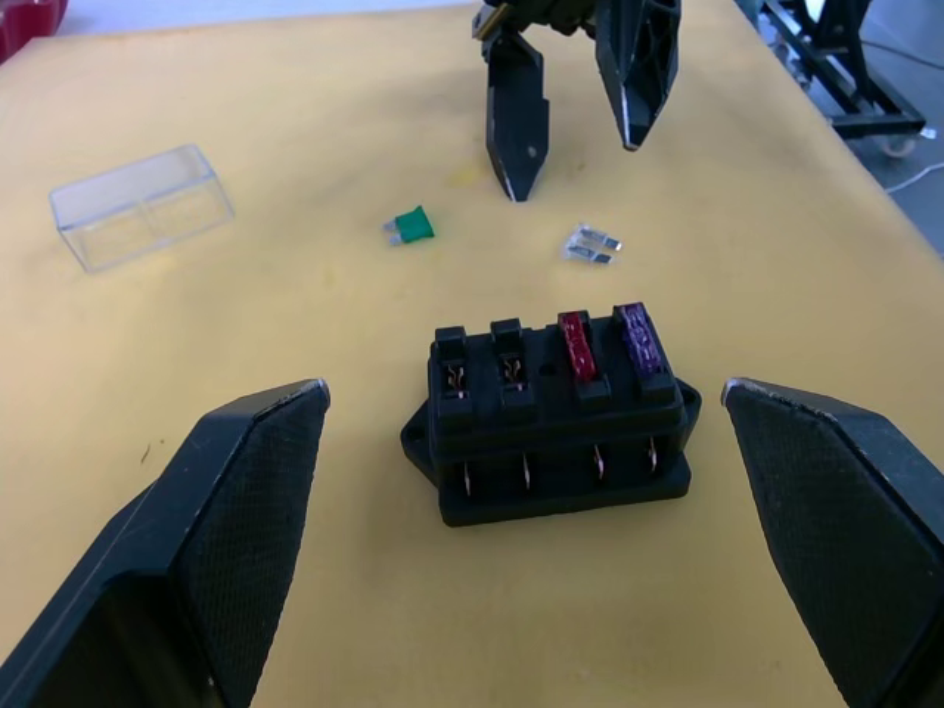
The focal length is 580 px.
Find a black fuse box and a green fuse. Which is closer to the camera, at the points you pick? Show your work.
Black fuse box: at (565, 416), depth ≈ 13.6 cm
Green fuse: at (410, 227), depth ≈ 22.4 cm
Depths: 13.6 < 22.4
Closer to the camera: black fuse box
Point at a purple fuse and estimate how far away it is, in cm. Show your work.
Pixel: (637, 335)
Edge pixels: (628, 305), (651, 375)
Span in the image = √((651 − 628)² + (375 − 305)²) = 74 px
Physical span ≈ 1.8 cm
Depth = focal length × physical span / span in the image = 580 × 1.8 / 74 = 14.1 cm
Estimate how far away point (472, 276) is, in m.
0.210
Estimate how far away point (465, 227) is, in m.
0.229
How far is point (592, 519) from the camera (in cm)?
14.9
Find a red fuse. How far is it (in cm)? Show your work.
Pixel: (578, 350)
Edge pixels: (568, 313), (588, 381)
Span in the image = √((588 − 568)² + (381 − 313)²) = 71 px
Physical span ≈ 1.7 cm
Depth = focal length × physical span / span in the image = 580 × 1.7 / 71 = 13.9 cm
